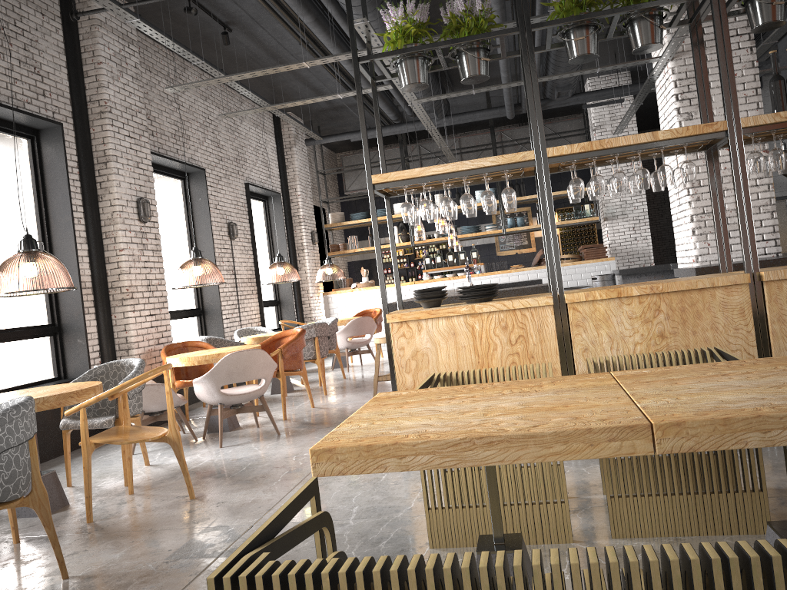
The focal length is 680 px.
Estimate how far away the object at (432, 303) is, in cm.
505.0
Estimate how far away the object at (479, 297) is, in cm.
496.3
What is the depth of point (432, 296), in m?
5.014
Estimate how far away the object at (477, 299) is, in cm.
496.3
